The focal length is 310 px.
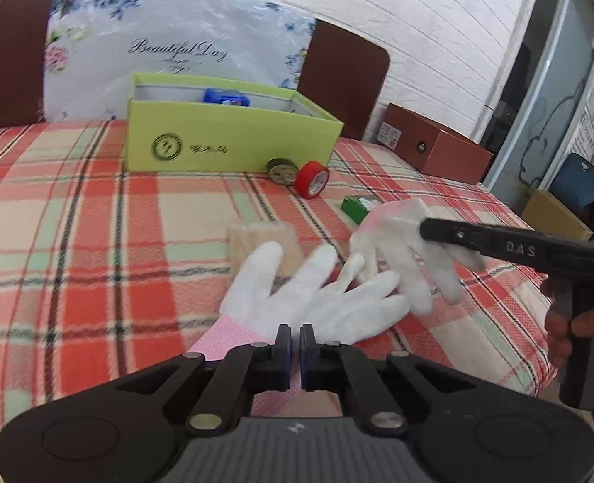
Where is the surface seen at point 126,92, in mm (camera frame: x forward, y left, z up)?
(428, 291, 260)

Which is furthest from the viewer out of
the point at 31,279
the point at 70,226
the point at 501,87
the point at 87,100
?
the point at 501,87

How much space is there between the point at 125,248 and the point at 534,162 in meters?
1.730

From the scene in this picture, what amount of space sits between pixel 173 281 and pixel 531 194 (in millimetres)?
1864

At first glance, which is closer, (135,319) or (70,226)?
(135,319)

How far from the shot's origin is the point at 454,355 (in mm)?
238

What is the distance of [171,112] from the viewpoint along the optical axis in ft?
0.948

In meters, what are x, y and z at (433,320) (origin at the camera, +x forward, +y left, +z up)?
(0.268, -0.130, -0.074)

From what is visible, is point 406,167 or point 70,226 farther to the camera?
point 406,167

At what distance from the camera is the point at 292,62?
1.722ft

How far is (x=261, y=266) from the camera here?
0.221 metres

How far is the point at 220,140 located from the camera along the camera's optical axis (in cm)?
34.1

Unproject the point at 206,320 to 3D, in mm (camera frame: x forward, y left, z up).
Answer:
(197, 61, -53)

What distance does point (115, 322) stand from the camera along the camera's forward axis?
171 millimetres

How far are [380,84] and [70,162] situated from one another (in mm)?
635

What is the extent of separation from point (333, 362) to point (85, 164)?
361mm

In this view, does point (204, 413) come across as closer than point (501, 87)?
Yes

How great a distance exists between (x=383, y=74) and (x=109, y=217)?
25.14 inches

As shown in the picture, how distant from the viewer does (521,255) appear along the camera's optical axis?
0.151 meters

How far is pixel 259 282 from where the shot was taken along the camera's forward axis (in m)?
0.212

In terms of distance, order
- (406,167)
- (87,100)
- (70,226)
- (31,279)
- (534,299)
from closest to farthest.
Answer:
(31,279)
(70,226)
(534,299)
(87,100)
(406,167)

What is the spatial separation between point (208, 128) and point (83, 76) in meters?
0.300

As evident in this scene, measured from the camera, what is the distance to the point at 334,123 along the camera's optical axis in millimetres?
393
